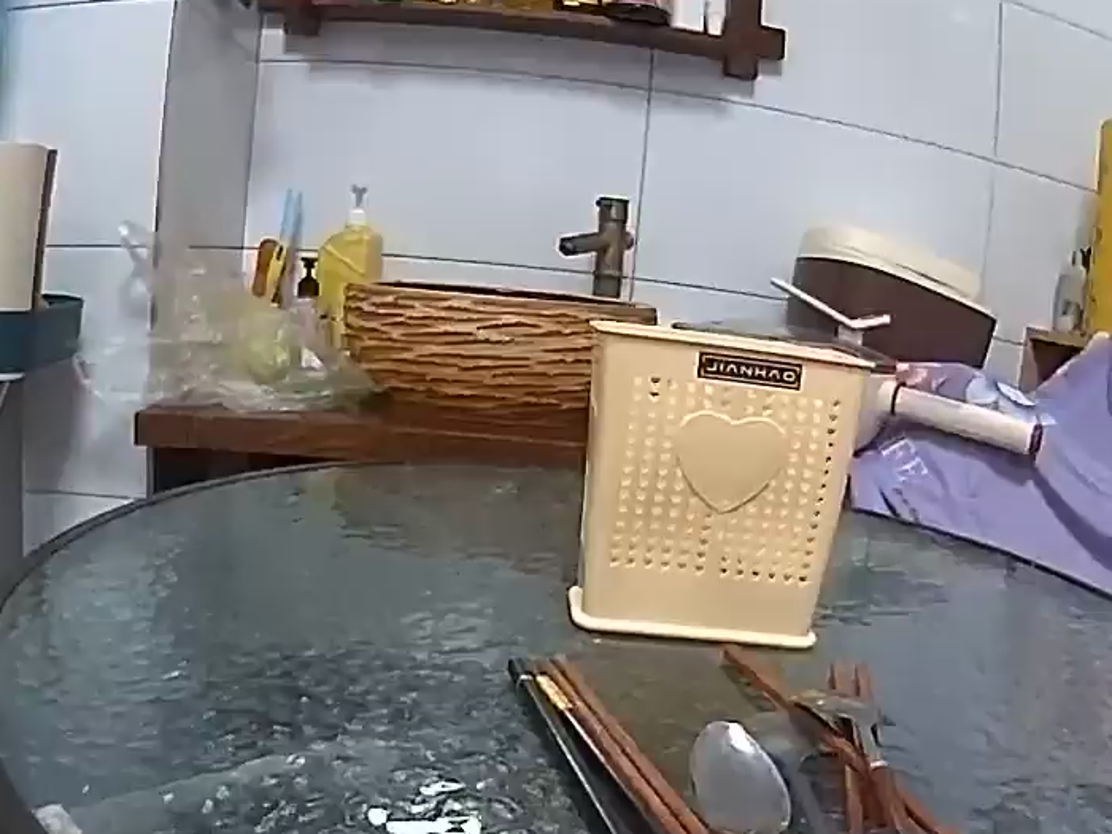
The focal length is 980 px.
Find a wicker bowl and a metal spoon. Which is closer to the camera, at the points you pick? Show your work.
Wicker bowl: pixel (447, 343), depth ≈ 103.7 cm
Metal spoon: pixel (737, 782), depth ≈ 32.8 cm
Compare the depths: 32.8 < 103.7
Answer: metal spoon
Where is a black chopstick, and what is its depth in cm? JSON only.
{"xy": [561, 731], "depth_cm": 38.1}
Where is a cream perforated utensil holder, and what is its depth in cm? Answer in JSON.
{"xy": [720, 437], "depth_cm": 46.5}
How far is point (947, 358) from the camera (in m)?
1.193
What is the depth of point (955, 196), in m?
1.343
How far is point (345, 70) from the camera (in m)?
1.330
